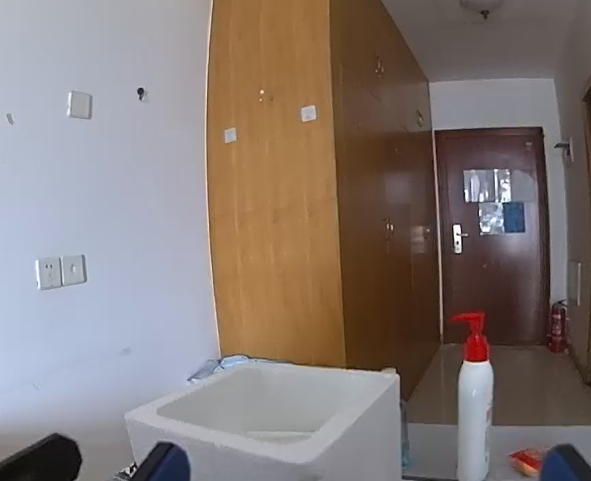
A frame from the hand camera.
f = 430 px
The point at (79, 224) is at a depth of 1.23 meters.
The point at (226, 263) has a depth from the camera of 1.79 meters.
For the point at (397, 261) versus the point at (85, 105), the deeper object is the point at (397, 261).
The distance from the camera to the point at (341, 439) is 0.25 meters.
